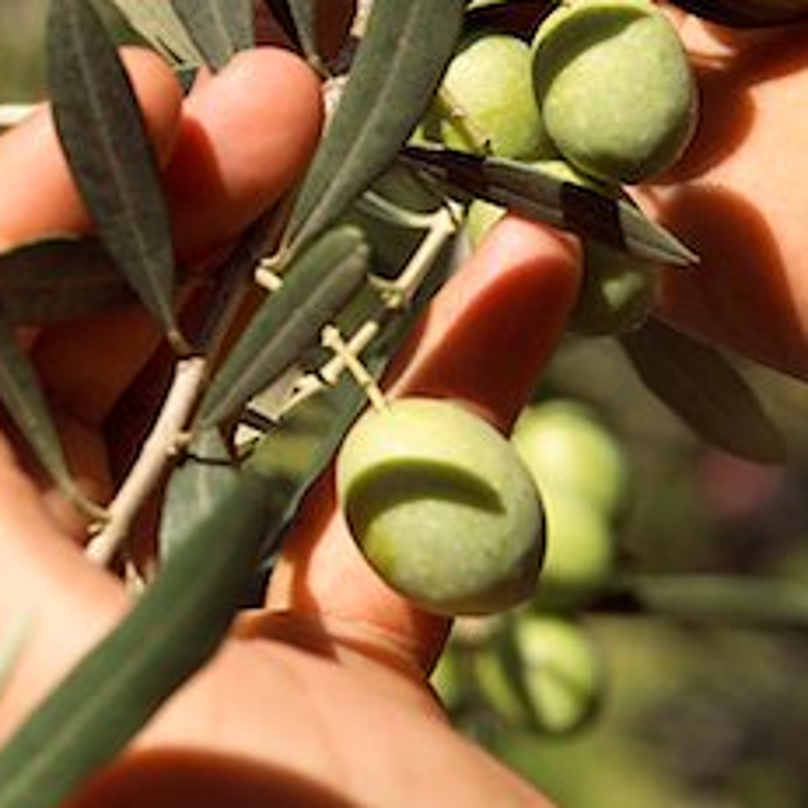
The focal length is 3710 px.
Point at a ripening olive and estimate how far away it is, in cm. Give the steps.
Location: (442, 505)
Endpoints: (369, 410), (515, 603)
Span in the image = sqrt((515 - 369)**2 + (603 - 410)**2) = 242 px
Physical span ~ 2.6 cm
Distance = focal length * physical span / span in the image = 3710 * 2.6 / 242 = 39.9 cm
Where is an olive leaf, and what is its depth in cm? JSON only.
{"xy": [393, 54], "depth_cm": 39.3}
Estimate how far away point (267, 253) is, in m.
0.406
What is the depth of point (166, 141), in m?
0.391
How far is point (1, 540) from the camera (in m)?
0.373
